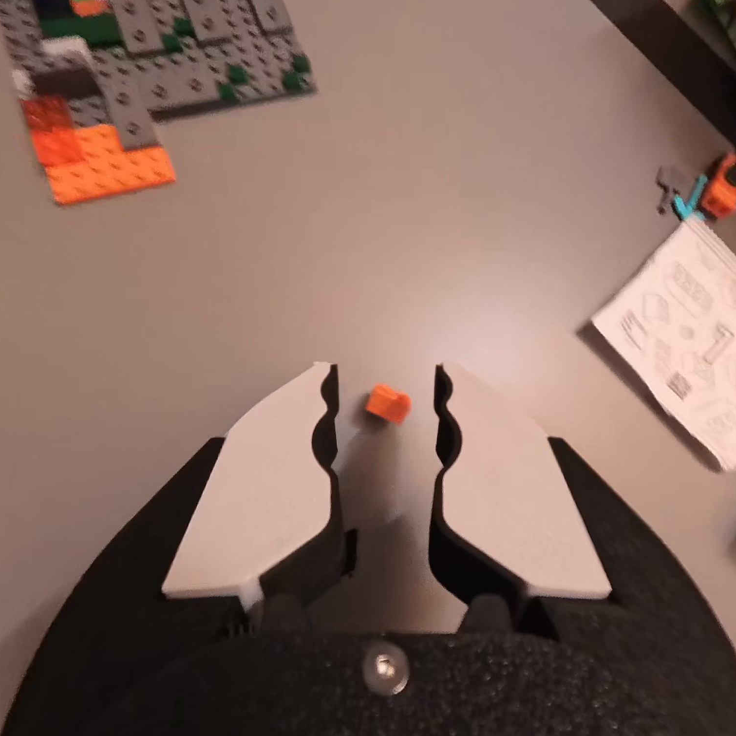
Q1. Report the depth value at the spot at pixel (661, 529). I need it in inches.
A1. Maybe 6.9 in.

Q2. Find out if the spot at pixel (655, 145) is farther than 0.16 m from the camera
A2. yes

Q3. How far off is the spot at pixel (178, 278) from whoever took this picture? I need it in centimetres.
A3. Depth: 18.1 cm.

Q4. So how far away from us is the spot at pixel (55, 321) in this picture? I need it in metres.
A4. It's roughly 0.171 m from the lens.

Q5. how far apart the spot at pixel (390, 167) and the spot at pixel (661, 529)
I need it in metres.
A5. About 0.221 m.

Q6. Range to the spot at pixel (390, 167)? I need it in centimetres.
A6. Roughly 20.7 cm.

